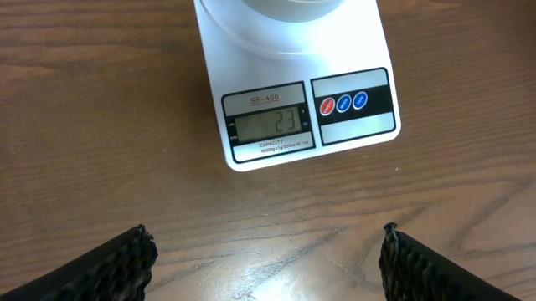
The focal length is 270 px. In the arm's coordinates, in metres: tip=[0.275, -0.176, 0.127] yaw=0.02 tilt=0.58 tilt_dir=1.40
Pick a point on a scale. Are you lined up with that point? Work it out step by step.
Scale: pixel (300, 73)
Where the gripper would land: (249, 208)
Error right in the image ≈ 0.038 m
Error up in the image ≈ 0.109 m
Image right, in the arm's axes = (cos(yaw), sin(yaw)) = (cos(0.02), sin(0.02)) = (1.000, 0.020)
Image up, in the arm's axes = (-sin(yaw), cos(yaw)) = (-0.020, 1.000)
Move = error right * image right + error up * image up = 0.038 * (1.000, 0.020) + 0.109 * (-0.020, 1.000) = (0.036, 0.110) m
Goal = tip + move = (0.275, -0.176) + (0.036, 0.110) = (0.311, -0.066) m
Length of the move = sqrt(0.036^2 + 0.110^2) = 0.116 m
Lined up (within 0.02 m)? 0.116 >= 0.02, so no
